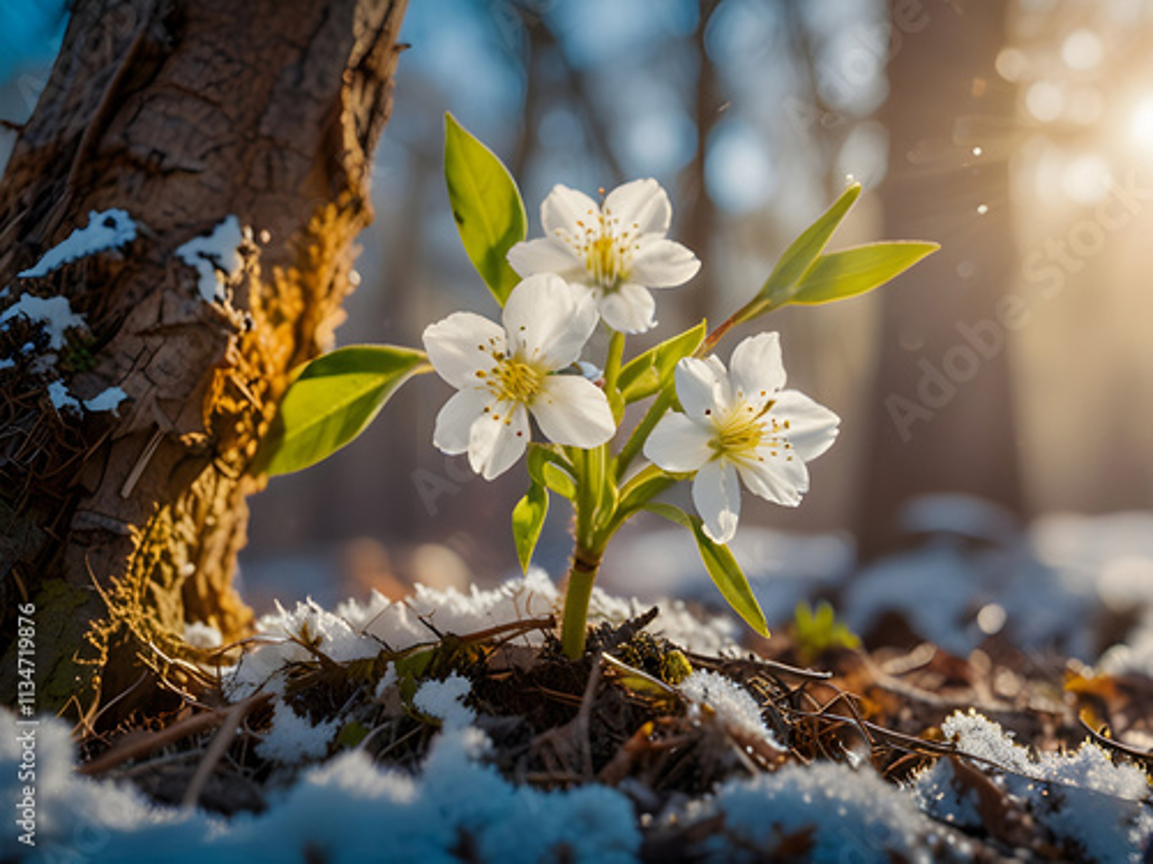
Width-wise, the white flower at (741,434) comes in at 3.9 centimetres.
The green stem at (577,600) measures 0.4 centimetres across.
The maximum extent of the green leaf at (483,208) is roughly 4.0 centimetres.
